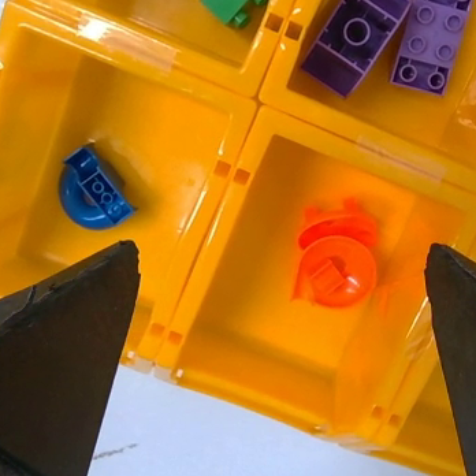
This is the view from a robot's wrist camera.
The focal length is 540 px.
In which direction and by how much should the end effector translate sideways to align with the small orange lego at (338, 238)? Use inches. Roughly 1.1 inches right.
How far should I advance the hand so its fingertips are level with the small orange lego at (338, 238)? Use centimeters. 9.8 centimeters or so.
